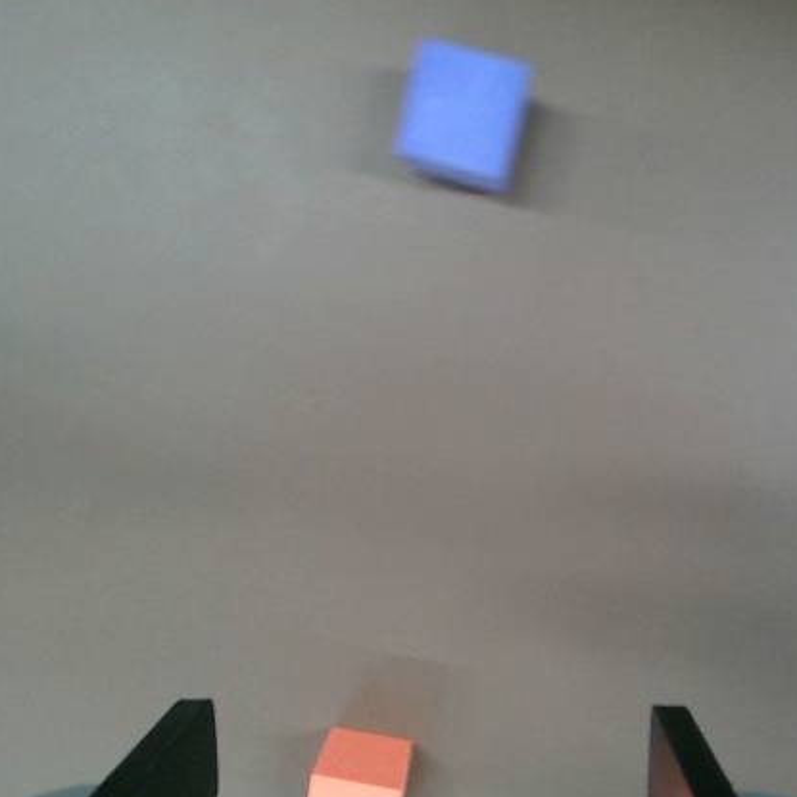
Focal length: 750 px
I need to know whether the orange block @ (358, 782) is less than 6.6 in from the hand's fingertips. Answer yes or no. No.
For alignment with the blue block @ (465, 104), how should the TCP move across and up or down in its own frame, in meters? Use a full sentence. In the tool frame, pointing the fingers straight at the blue block @ (465, 104) calls for a shift of 0.001 m right and 0.217 m up.
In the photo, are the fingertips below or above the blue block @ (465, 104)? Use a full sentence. In the photo, the fingertips are below the blue block @ (465, 104).
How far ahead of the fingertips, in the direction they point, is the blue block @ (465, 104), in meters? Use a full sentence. Along the tool axis, the blue block @ (465, 104) sits beyond the tool tip by 0.264 m.
